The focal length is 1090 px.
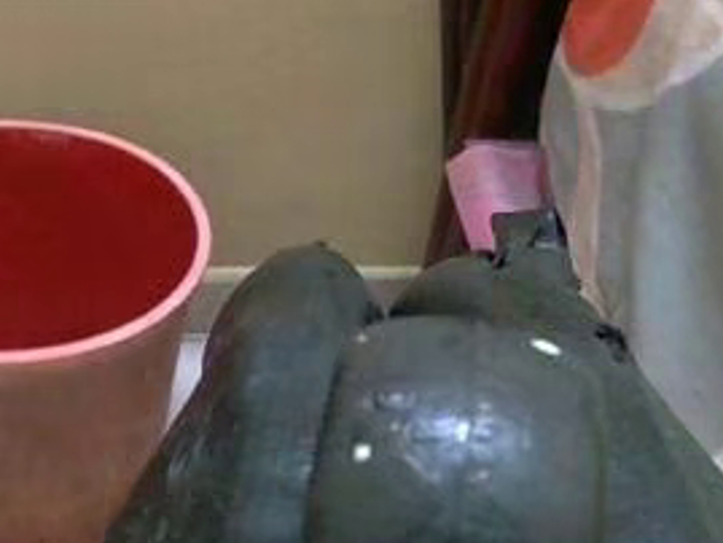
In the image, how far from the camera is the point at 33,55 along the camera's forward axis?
3.008 ft

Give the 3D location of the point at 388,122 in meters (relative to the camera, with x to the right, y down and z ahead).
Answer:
(0.026, -0.137, 1.003)

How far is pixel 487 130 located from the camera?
869 millimetres

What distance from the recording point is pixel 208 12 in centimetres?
90.7

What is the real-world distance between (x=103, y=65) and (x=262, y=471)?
908mm

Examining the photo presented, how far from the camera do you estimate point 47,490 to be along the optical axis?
849 millimetres

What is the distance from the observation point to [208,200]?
1041 mm

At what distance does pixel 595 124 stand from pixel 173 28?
39.0cm

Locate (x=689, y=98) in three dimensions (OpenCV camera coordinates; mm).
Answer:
(177, -94, 595)

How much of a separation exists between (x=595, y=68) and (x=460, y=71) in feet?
0.77

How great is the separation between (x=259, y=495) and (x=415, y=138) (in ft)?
3.17

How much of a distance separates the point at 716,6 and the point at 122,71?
0.53 metres

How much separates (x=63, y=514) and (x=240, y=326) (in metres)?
0.85

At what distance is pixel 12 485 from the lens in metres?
0.84

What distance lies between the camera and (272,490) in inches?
2.60

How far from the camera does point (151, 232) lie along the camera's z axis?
88.4 cm

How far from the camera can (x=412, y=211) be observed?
1082 millimetres

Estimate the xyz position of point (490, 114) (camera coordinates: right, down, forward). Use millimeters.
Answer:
(102, -123, 861)
